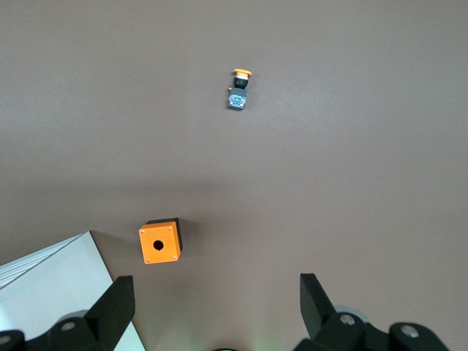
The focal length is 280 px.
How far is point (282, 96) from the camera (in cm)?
60.4
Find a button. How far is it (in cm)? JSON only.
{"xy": [238, 91], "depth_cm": 58.0}
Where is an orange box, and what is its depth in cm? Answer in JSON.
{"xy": [160, 240], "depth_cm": 58.6}
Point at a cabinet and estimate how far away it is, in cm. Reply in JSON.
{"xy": [44, 286], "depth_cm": 46.2}
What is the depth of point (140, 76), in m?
0.60
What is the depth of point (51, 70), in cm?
59.9
